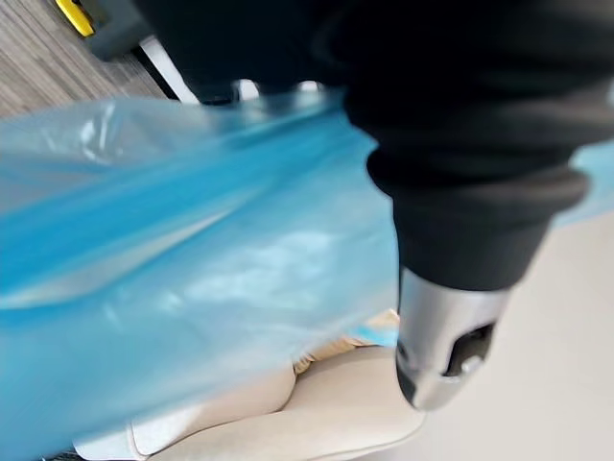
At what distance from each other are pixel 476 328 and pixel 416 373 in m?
0.024

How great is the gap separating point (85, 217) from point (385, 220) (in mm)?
143

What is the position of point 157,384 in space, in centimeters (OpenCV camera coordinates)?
(-9.0, 8.3, 16.5)

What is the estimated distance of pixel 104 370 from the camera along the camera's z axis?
0.152m

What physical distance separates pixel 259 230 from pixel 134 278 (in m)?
0.067

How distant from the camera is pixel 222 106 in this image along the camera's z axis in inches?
3.98

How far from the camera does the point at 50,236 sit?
137mm

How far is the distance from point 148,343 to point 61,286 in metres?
0.049

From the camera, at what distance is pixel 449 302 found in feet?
0.200

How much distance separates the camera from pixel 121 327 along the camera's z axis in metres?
0.150

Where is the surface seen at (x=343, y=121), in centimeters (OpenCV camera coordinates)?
(1.0, -4.2, 10.5)

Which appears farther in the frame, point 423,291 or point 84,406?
point 84,406

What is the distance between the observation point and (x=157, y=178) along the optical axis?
4.17 inches

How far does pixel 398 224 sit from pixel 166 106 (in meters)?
0.118

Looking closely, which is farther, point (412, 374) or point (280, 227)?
point (280, 227)

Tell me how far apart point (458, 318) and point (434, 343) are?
0.011 m

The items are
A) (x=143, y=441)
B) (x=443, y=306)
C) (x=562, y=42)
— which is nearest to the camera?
(x=562, y=42)

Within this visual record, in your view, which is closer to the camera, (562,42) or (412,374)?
(562,42)

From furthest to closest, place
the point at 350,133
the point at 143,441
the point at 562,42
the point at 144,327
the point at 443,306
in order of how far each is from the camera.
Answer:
the point at 143,441
the point at 144,327
the point at 350,133
the point at 443,306
the point at 562,42

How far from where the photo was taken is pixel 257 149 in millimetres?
111

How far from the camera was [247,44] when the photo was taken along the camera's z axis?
0.181 ft

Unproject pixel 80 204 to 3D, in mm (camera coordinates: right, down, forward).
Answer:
(-111, -16, 136)

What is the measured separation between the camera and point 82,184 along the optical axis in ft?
0.370
